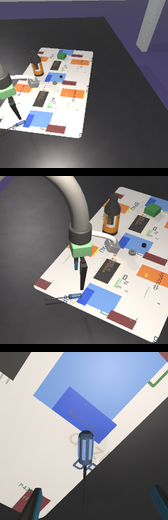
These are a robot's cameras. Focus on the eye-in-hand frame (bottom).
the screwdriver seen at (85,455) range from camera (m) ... 0.191
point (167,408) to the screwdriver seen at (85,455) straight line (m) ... 0.102
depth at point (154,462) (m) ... 0.222
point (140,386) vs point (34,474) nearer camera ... point (140,386)
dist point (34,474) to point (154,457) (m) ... 0.150
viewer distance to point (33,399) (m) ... 0.175
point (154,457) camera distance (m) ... 0.218
